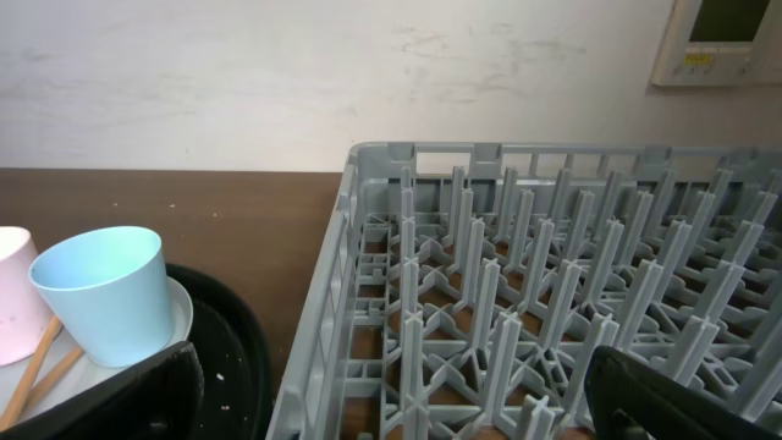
### If a printed copy of the photo were rotated by 180 degrees twice, where would the blue cup be, left or right?
left

### Where should a highlight box go to cover the blue cup, left or right?
left

